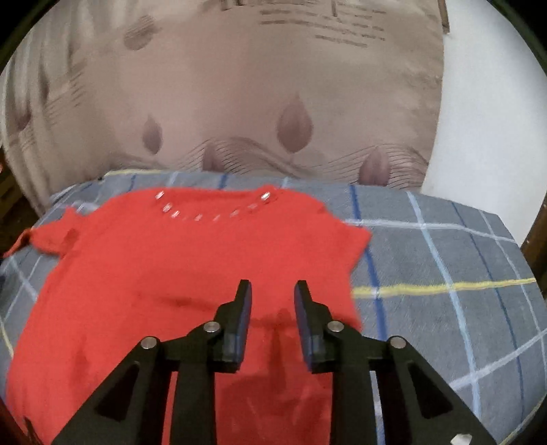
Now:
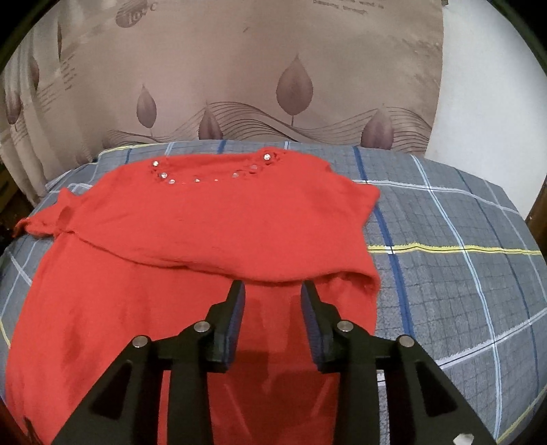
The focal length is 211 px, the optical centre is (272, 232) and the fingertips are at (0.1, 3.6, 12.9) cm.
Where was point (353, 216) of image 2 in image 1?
[342, 259]
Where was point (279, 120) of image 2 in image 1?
[279, 157]
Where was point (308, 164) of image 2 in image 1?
[304, 204]
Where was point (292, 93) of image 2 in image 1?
[292, 131]
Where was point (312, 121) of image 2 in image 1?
[311, 158]
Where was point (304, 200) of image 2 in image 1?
[297, 244]
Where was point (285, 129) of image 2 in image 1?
[285, 165]
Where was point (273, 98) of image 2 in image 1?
[273, 135]
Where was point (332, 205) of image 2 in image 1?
[324, 247]
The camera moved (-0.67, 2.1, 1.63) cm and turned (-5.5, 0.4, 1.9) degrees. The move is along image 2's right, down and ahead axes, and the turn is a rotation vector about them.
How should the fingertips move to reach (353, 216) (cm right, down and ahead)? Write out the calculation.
Same point in image 1: (342, 259)
Lens distortion: too large to triangulate
Depth by eye ≈ 16.9 cm
Right of the camera ≈ 6.8 cm
Down from the camera ≈ -1.3 cm
From the fingertips = (right, down, depth) − fingertips = (6.8, -1.3, 16.9) − (0.1, 3.6, 12.9) = (6.7, -4.9, 4.0) cm
Would the fingertips close on that exact spot? no
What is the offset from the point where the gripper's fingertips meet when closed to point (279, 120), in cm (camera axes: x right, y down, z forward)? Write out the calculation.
Same point in image 1: (279, 157)
Lens distortion: too large to triangulate
Depth by eye ≈ 29.3 cm
Right of the camera ≈ 1.0 cm
Down from the camera ≈ -17.2 cm
From the fingertips = (right, down, depth) − fingertips = (1.0, -17.2, 29.3) − (0.1, 3.6, 12.9) = (0.9, -20.8, 16.4) cm
Would the fingertips close on that exact spot? no
